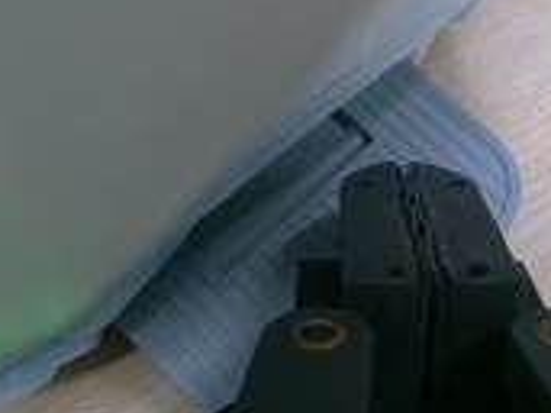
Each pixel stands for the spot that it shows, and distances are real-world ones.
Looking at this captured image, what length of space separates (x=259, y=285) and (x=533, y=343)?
50 mm

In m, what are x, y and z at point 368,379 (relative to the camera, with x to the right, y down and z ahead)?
(0.009, 0.016, 0.064)

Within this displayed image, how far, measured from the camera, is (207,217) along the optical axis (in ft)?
0.41

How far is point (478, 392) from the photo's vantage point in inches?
3.00

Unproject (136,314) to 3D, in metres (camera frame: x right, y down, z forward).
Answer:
(-0.023, 0.018, 0.119)

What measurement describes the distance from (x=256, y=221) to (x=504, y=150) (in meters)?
0.05

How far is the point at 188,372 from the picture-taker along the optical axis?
0.332 ft

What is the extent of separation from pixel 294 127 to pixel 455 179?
0.04 metres

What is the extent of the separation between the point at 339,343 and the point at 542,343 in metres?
0.02

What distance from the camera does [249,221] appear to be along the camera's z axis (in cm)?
12.2

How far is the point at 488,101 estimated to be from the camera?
0.462 feet

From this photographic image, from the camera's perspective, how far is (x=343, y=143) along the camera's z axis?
0.13 metres

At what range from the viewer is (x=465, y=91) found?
0.468ft

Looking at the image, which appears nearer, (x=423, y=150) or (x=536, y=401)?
(x=536, y=401)

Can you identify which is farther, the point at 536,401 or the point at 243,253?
the point at 243,253

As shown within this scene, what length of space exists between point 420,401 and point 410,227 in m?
0.02

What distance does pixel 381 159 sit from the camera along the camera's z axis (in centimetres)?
12.1

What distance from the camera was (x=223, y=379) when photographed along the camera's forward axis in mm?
98

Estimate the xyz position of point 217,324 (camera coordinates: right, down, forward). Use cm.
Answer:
(-0.9, 1.8, 11.0)
